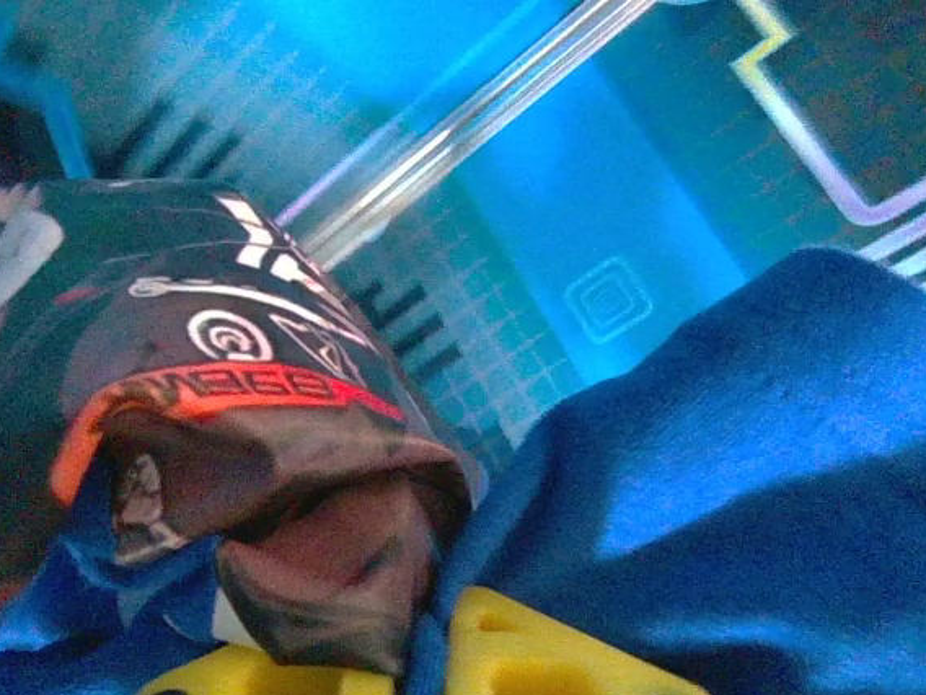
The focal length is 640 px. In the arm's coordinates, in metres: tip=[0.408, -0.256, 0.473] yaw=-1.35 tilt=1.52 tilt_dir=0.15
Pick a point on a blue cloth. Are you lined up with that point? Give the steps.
Blue cloth: at (721, 513)
Going straight down, the gripper lands at: (419, 623)
Offset right in the picture ~ 0.021 m
Offset up in the picture ~ 0.012 m
Picture right, in the arm's axes = (cos(yaw), sin(yaw)) = (cos(-1.35), sin(-1.35)) = (0.219, -0.976)
Picture up, in the arm's axes = (-sin(yaw), cos(yaw)) = (0.976, 0.219)
Move = offset right * picture right + offset up * picture up = 0.021 * (0.219, -0.976) + 0.012 * (0.976, 0.219) = (0.016, -0.018) m
New position = tip + move = (0.408, -0.256) + (0.016, -0.018) = (0.424, -0.274) m
Distance to move = sqrt(0.016**2 + (-0.018)**2) = 0.024 m
Lined up (within 0.02 m)? 0.024 >= 0.02, so no
